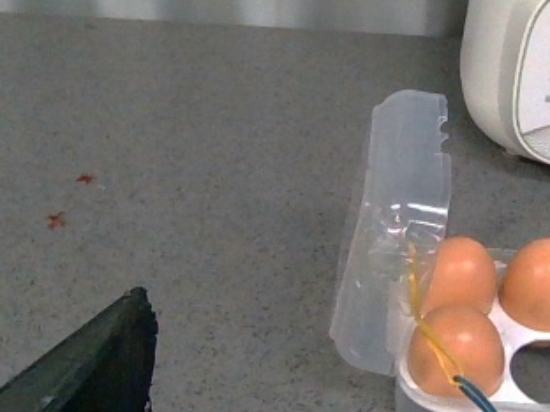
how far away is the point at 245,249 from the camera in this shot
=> 0.426 m
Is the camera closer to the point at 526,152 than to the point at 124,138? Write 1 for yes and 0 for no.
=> 1
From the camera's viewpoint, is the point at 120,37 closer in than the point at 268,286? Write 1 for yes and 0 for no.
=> 0
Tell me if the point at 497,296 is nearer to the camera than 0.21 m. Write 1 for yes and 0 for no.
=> 0
